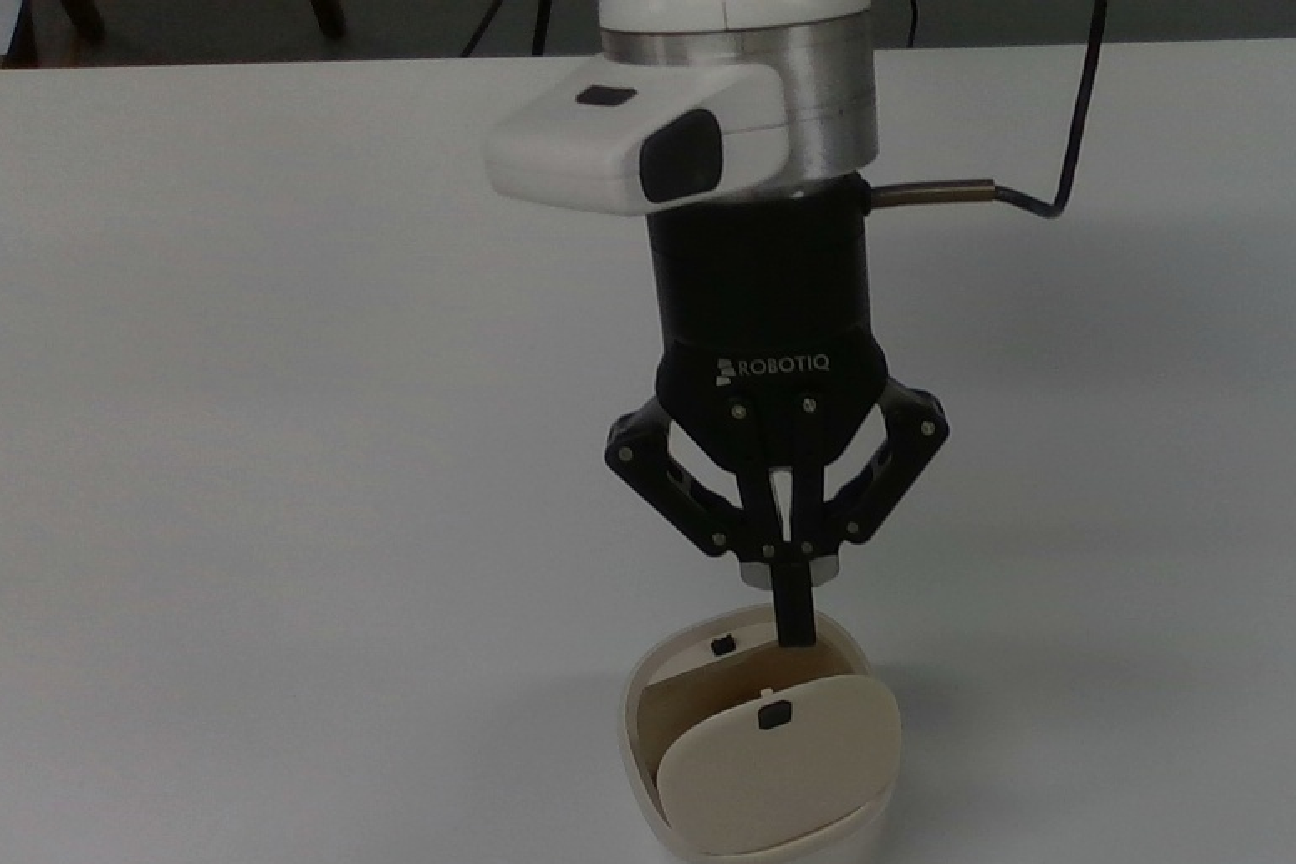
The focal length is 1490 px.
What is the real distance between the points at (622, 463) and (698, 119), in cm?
14.1
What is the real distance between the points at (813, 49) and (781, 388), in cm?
12.1
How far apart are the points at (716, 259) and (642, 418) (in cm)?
7.8
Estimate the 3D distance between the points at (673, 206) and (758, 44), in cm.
7.3
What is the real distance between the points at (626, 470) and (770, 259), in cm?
10.1
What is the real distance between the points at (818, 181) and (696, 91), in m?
0.063
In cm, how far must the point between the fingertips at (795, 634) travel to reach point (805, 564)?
3.8
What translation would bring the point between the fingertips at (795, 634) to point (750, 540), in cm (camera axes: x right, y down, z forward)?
-1.5, -3.6, -3.3
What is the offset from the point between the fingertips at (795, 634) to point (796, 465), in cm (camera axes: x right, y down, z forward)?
0.3, -6.2, -5.1
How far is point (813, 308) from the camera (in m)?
0.497
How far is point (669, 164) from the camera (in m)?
0.438
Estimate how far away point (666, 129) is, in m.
0.433
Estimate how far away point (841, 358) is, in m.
0.529
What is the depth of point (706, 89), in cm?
44.0
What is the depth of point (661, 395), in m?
0.531
